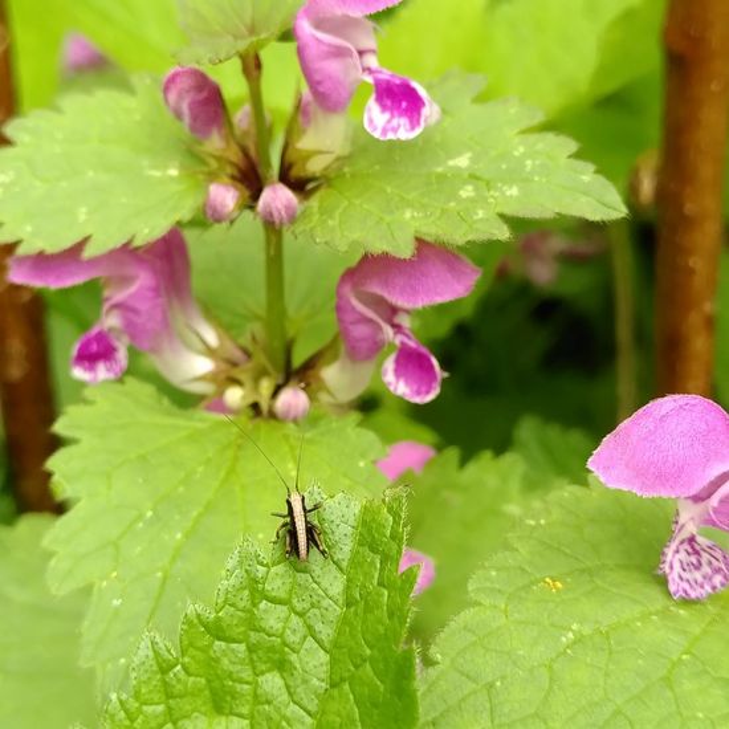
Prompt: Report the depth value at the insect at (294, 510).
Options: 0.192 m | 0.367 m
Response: 0.192 m

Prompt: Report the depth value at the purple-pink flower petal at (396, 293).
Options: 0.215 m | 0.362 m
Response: 0.215 m

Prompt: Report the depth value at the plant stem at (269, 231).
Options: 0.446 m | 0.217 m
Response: 0.217 m

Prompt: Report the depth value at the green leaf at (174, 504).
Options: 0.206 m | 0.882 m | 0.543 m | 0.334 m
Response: 0.206 m

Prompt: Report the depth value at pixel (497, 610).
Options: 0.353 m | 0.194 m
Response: 0.194 m

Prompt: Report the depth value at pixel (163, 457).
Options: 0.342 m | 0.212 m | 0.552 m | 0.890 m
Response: 0.212 m

